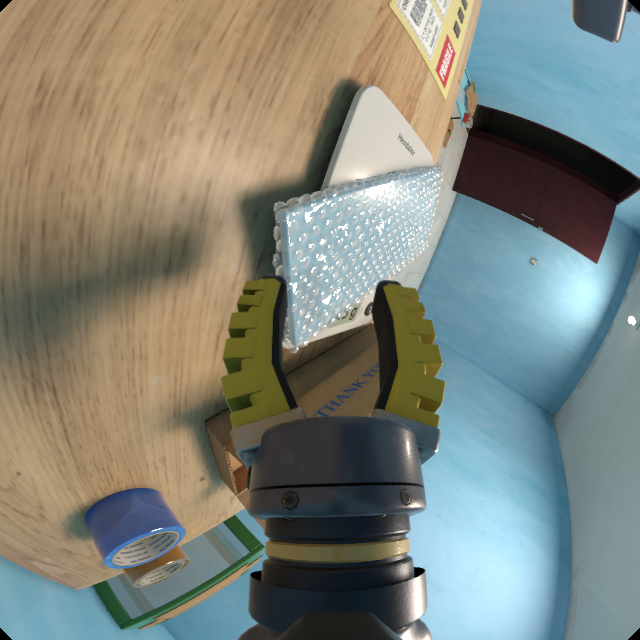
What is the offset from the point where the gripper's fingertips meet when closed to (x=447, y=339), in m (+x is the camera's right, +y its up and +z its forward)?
(1.760, -0.273, 3.294)

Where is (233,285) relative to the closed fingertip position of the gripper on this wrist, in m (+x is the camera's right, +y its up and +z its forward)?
(-0.061, 0.020, 0.044)

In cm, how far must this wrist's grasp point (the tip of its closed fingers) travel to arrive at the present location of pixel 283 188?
9.2

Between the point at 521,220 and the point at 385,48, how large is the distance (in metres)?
3.60

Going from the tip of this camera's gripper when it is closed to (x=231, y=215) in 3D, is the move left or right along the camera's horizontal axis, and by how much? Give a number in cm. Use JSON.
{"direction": "left", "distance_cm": 5.6}

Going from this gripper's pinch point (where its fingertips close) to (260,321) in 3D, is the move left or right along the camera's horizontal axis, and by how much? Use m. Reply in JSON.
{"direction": "left", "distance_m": 0.028}

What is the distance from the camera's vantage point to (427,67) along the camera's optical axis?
6.95 inches

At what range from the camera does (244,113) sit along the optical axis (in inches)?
4.19

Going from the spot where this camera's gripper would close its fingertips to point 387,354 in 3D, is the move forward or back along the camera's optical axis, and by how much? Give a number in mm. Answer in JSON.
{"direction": "back", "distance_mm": 24}

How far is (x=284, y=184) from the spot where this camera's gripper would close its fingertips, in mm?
93

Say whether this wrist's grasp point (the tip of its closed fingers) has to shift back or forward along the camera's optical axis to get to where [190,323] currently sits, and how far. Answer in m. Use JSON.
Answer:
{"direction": "forward", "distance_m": 0.032}

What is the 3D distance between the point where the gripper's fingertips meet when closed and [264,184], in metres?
0.09

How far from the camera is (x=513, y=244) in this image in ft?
8.75

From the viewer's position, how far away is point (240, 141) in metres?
0.12

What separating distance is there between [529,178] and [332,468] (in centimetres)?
354.3

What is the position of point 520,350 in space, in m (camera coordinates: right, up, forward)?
(2.603, -0.396, 2.784)

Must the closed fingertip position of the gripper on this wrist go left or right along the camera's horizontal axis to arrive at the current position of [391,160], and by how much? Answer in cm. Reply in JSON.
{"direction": "right", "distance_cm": 5.5}

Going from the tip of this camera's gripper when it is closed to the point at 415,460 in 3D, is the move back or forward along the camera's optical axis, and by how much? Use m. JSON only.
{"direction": "back", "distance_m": 0.064}

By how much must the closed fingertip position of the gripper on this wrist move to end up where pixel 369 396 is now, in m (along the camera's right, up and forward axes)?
(0.041, -0.075, 0.120)

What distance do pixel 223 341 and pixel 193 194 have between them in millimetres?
106
